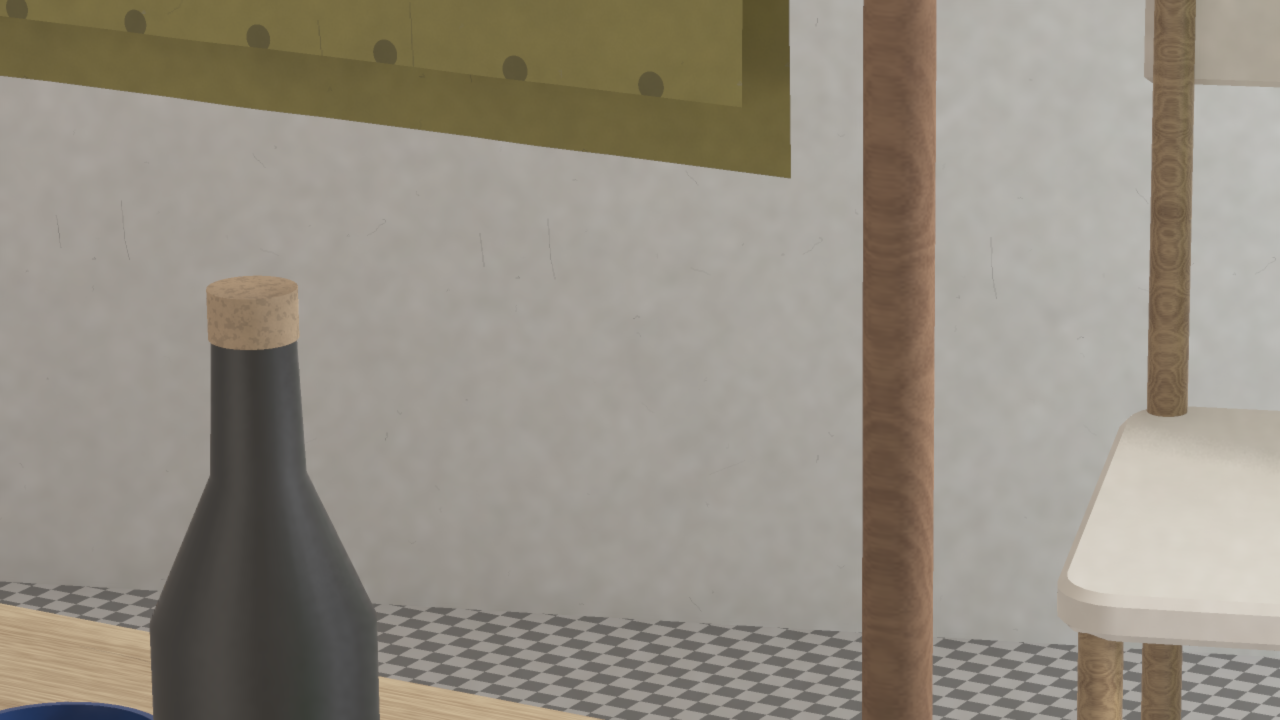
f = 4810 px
- The spot at pixel column 833, row 682 and the spot at pixel column 585, row 23: which is further from the camera?
- the spot at pixel column 833, row 682
- The spot at pixel column 812, row 494 and the spot at pixel column 913, row 4: which is further from the camera?
- the spot at pixel column 812, row 494
- Tell me if the spot at pixel column 987, row 607 is nearer to the camera than 8 m. True or false?
- true
- camera to the spot at pixel column 614, row 618 distance pls
Give it in m.
- approximately 4.30 m
- Q: distance between the spot at pixel column 812, row 494 and the spot at pixel column 614, row 618 (m)?
- approximately 0.22 m
- Find the depth of the spot at pixel column 950, row 218. Give it in m.
- approximately 4.13 m
